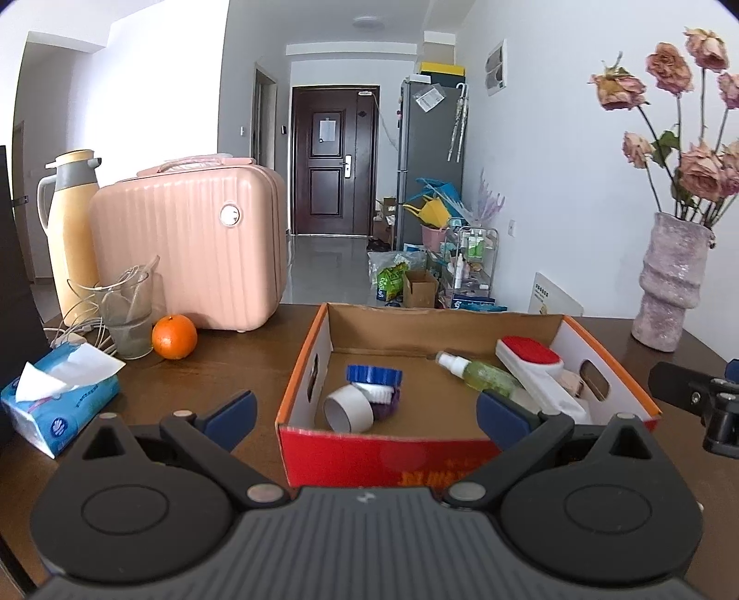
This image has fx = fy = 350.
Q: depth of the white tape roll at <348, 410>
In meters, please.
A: The camera is separated from the white tape roll at <348, 410> by 0.289 m.
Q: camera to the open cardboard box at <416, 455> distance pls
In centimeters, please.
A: The distance between the lens and the open cardboard box at <416, 455> is 22.3 cm.
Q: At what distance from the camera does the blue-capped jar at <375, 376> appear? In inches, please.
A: Measured from the camera, the blue-capped jar at <375, 376> is 12.5 in away.
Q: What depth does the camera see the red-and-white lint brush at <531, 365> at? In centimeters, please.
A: The range from the camera to the red-and-white lint brush at <531, 365> is 31.7 cm.
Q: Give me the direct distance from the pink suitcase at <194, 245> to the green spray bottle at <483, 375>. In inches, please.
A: The distance from the pink suitcase at <194, 245> to the green spray bottle at <483, 375> is 15.7 in.
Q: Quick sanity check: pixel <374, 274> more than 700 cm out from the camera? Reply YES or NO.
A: NO.
